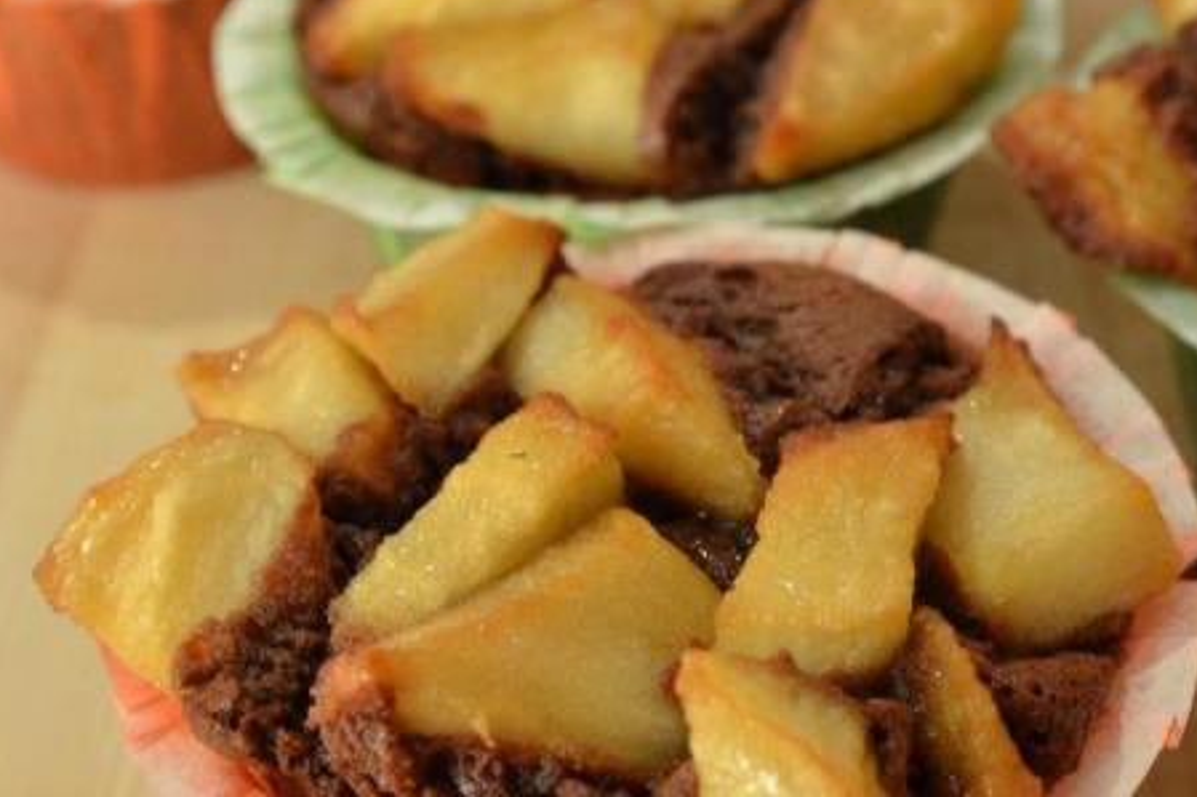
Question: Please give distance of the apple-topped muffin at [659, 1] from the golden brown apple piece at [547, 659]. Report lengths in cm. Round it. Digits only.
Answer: 8

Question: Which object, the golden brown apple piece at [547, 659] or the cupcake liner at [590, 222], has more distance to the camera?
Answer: cupcake liner

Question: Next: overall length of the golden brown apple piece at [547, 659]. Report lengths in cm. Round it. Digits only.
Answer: 3

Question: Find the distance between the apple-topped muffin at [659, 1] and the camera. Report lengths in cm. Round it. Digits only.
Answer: 30

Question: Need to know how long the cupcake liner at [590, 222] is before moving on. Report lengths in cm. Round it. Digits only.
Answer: 7

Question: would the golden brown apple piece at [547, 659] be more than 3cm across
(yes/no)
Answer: no

